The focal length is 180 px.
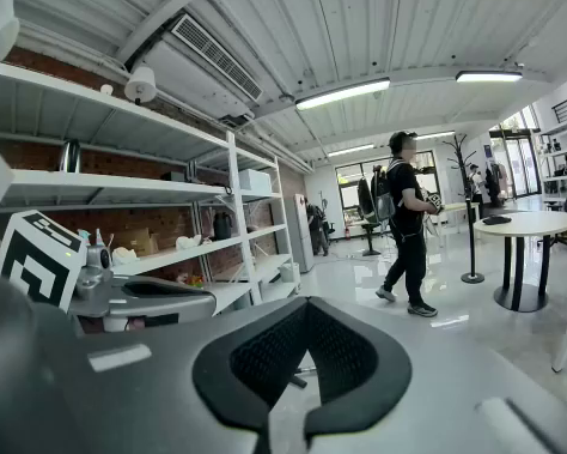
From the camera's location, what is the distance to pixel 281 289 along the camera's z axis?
2277mm

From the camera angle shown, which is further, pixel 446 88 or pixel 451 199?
pixel 451 199

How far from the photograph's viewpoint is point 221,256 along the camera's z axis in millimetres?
2113

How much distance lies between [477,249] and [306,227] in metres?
3.065

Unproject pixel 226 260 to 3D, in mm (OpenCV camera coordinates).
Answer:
(-688, 403, 2175)

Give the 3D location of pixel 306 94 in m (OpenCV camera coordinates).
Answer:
(0.269, -1.813, 2.112)

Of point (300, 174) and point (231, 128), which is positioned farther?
point (300, 174)

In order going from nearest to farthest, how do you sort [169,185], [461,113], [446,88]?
[169,185] → [446,88] → [461,113]

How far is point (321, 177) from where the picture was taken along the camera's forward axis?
4.912 meters

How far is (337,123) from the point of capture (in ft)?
10.495

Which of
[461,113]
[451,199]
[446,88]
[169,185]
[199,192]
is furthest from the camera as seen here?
[451,199]

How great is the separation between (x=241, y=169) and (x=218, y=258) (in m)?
1.125

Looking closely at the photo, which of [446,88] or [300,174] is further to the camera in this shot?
[300,174]

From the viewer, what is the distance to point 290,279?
97.14 inches

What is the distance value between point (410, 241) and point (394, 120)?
3.308 m

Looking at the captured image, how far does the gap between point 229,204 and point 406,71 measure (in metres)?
2.684

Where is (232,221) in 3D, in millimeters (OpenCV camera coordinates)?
(-665, -75, 2367)

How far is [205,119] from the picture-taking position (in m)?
1.897

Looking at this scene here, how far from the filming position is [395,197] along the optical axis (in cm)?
119.6

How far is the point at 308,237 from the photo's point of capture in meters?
3.429

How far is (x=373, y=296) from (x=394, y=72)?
2.833m

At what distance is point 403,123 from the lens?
10.024 ft

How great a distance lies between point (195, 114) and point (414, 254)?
8.452 feet
